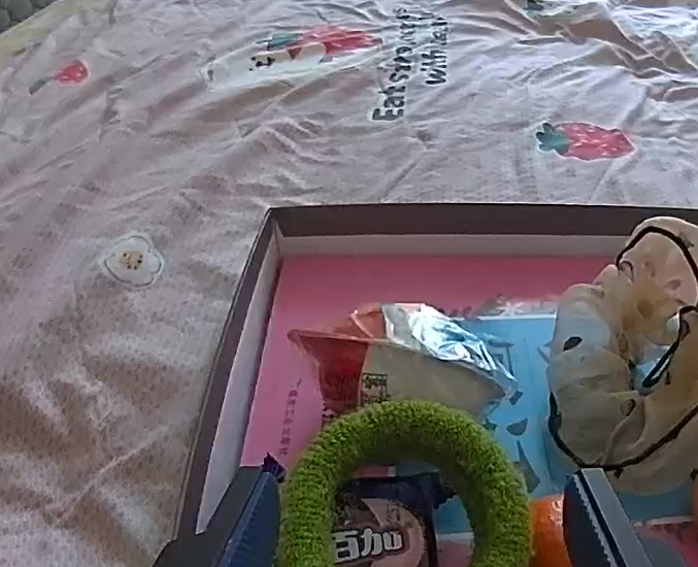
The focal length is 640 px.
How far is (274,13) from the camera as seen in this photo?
646 mm

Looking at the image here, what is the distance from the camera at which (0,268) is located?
1.081ft

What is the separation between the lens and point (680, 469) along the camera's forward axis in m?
0.191

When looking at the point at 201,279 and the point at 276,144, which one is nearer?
the point at 201,279

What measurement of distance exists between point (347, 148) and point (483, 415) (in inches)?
10.19

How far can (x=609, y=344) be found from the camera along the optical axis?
0.743 feet

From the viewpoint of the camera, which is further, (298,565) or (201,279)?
(201,279)

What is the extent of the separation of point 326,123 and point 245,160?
77mm

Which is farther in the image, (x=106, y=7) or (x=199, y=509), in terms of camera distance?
(x=106, y=7)

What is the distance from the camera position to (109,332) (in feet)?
0.962

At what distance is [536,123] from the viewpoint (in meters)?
0.452

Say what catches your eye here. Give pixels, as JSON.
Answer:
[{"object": "green ring", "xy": [404, 531]}]

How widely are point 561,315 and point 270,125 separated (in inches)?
11.01

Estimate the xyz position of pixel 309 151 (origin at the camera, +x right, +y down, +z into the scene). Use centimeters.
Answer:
(-2.8, -9.0, 42.7)

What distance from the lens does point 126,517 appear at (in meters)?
0.221

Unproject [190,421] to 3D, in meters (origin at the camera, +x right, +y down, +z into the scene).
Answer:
(-0.066, 0.056, 0.253)

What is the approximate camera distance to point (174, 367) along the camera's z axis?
27.7cm

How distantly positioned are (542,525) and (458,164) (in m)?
0.285
